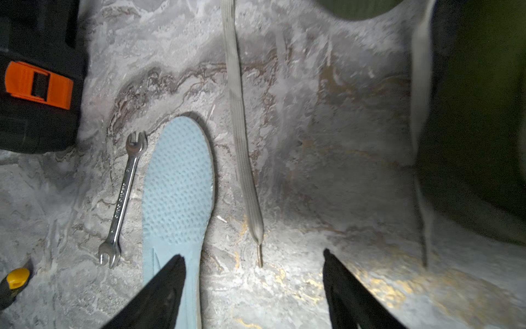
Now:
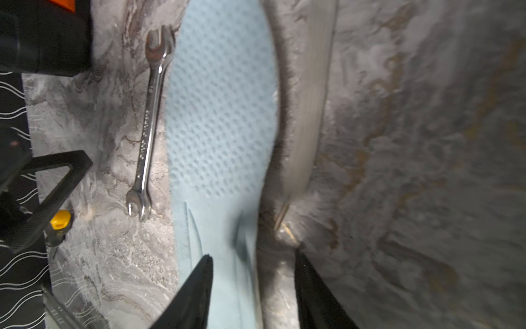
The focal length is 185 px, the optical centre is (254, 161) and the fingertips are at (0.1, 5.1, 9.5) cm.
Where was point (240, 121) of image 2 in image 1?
[192, 197]
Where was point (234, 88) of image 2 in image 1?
[190, 177]
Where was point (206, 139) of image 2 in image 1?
[171, 205]
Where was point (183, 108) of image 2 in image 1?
[157, 184]
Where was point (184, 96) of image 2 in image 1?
[158, 177]
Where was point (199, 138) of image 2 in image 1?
[166, 204]
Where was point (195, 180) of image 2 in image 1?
[161, 232]
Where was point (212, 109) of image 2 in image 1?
[176, 187]
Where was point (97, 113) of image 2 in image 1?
[75, 180]
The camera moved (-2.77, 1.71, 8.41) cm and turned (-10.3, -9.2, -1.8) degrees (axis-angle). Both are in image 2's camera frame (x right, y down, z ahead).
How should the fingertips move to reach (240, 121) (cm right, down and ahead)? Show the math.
In image 1: (192, 197)
Lens distortion: small, but non-square pixels can throw off triangulation
Estimated depth ≈ 10.0 cm
Right of the camera ≈ -0.8 cm
Down from the camera ≈ -2.0 cm
From the fingertips = (right, down, depth) − fingertips = (-0.8, -2.0, 10.0) − (0.1, 5.1, 9.5) = (-0.9, -7.1, 0.5) cm
Between the fingers? no
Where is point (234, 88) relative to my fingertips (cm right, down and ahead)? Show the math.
In image 1: (190, 177)
Lens distortion: small, but non-square pixels can throw off triangulation
Estimated depth ≈ 9.9 cm
Right of the camera ≈ -1.1 cm
Down from the camera ≈ -3.6 cm
From the fingertips = (right, down, depth) − fingertips = (-1.1, -3.6, 9.9) − (0.1, 5.1, 9.5) = (-1.2, -8.7, 0.4) cm
Between the fingers? no
